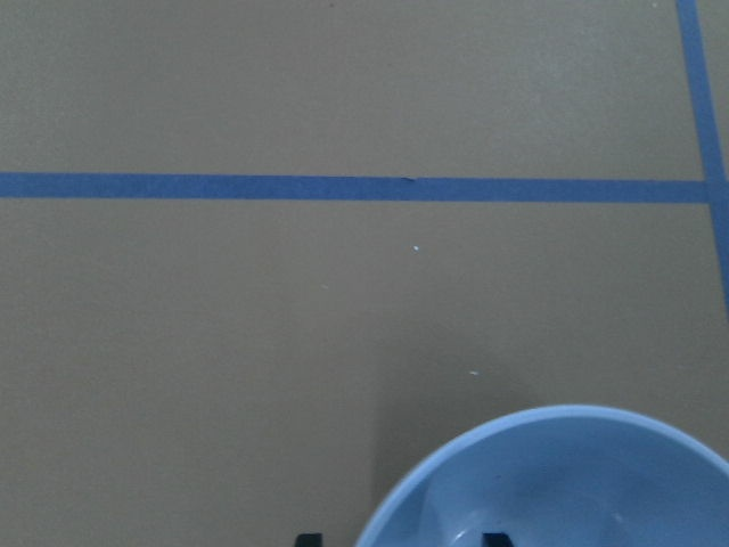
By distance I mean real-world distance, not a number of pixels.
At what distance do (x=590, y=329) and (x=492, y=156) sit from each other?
79 mm

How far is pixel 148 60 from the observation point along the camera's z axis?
0.211m

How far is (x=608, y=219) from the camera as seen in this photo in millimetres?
216

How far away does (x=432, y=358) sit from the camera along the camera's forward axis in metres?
0.198

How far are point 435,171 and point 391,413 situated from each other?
0.316 feet

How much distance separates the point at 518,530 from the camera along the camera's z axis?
186 millimetres

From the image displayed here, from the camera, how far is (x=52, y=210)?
0.642 ft

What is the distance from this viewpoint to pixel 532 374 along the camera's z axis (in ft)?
0.657

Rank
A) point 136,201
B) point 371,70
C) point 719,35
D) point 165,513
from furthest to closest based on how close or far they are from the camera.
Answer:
point 719,35
point 371,70
point 136,201
point 165,513

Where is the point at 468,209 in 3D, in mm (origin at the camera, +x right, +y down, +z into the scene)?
(42, -27, 211)

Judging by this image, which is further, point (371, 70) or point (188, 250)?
point (371, 70)

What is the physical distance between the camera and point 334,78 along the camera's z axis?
8.56 inches

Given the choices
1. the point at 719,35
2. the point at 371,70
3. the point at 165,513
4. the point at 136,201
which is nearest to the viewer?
the point at 165,513

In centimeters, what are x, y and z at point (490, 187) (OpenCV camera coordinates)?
(5.1, -3.6, 21.4)

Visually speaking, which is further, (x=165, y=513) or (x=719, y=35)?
(x=719, y=35)

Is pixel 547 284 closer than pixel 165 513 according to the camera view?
No

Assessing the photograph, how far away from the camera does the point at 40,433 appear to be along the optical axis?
180mm

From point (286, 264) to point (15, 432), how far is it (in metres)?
0.108

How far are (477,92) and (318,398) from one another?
141mm

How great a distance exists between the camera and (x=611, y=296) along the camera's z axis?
0.688ft

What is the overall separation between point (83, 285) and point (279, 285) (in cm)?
7.0

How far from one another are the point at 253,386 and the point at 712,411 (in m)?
0.176

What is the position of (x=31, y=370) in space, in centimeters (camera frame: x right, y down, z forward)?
(-11.6, 3.3, 18.4)
